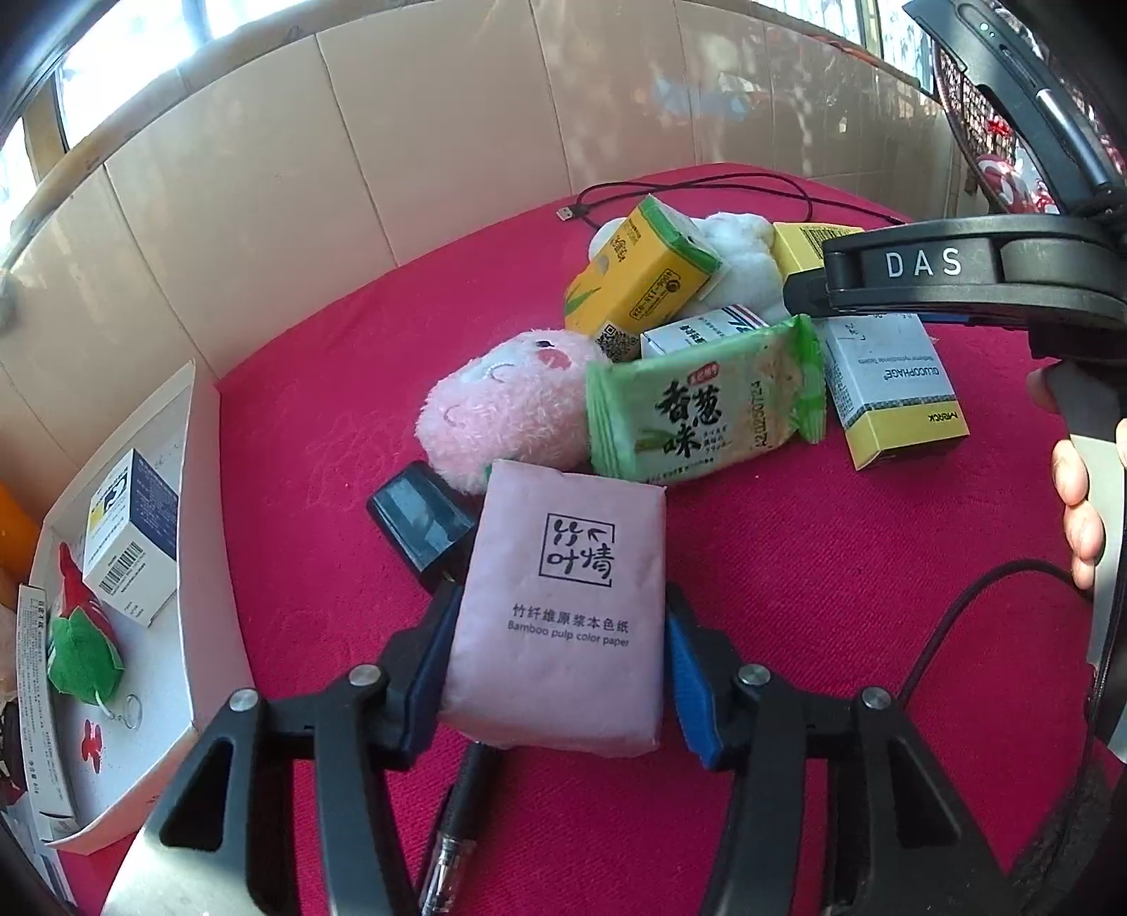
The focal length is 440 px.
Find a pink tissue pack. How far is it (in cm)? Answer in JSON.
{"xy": [557, 663], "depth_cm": 8.9}
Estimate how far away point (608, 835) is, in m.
0.08
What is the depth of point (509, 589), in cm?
9.8
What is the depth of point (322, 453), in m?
0.20
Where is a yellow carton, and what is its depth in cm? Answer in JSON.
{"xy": [655, 262], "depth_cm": 14.4}
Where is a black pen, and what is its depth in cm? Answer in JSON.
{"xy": [463, 812], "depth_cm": 8.8}
